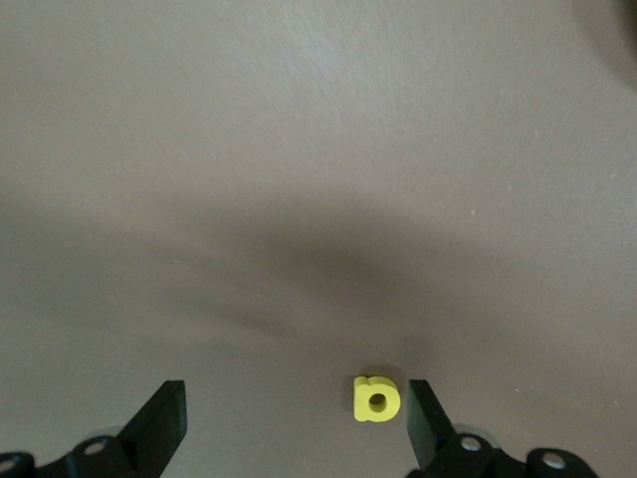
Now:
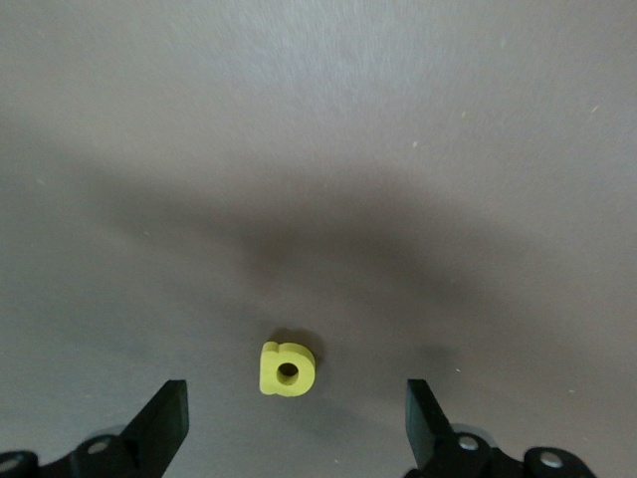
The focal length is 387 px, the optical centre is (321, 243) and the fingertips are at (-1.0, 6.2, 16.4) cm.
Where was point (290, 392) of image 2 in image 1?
[379, 418]
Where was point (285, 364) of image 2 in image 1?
[375, 395]
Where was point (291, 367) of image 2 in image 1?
[380, 397]
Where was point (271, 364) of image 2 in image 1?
[364, 396]
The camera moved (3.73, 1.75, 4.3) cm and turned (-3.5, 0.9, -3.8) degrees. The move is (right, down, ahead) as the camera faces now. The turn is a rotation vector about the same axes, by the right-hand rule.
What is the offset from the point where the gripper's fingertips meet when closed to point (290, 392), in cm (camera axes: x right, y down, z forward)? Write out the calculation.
Same point in image 1: (379, 418)
Lens distortion: small
With the camera's turn undone = (379, 418) rotated by (3.5, -0.9, 3.8) degrees = (361, 393)
Parallax in x = 361 - 290 = 71 px
Pixels from centre = 361 - 321 = 40 px
Depth = (focal length * move right - pixels from centre * move ahead) / parallax = (387 * 3.73 - 40 * 4.3) / 71 = (1443.51 - 172) / 71 = 1271.51 / 71 = 17.9 cm
Right of the camera = (x - centre x) * depth / focal length = (290 - 321) * 17.9 / 387 = -1.4 cm
Down from the camera = (y - centre y) * depth / focal length = (392 - 243) * 17.9 / 387 = 6.9 cm
Offset = (right, down, depth) - fingertips = (-1.4, 6.9, 17.9) - (-1.0, 6.2, 16.4) = (-0.4, 0.7, 1.5) cm
If I closed now, would that point be between the fingertips? maybe
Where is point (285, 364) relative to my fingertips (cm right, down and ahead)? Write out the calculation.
Same point in image 1: (375, 395)
Lens distortion: small
With the camera's turn undone = (375, 395) rotated by (3.5, -0.9, 3.8) degrees = (359, 371)
Parallax in x = 359 - 285 = 74 px
Pixels from centre = 359 - 321 = 38 px
Depth = (focal length * move right - pixels from centre * move ahead) / parallax = (387 * 3.73 - 38 * 4.3) / 74 = (1443.51 - 163.4) / 74 = 1280.11 / 74 = 17.3 cm
Right of the camera = (x - centre x) * depth / focal length = (285 - 321) * 17.3 / 387 = -1.6 cm
Down from the camera = (y - centre y) * depth / focal length = (364 - 243) * 17.3 / 387 = 5.4 cm
Offset = (right, down, depth) - fingertips = (-1.6, 5.4, 17.3) - (-1.0, 6.2, 16.4) = (-0.6, -0.8, 0.9) cm
If I closed now, would that point be between the fingertips? maybe
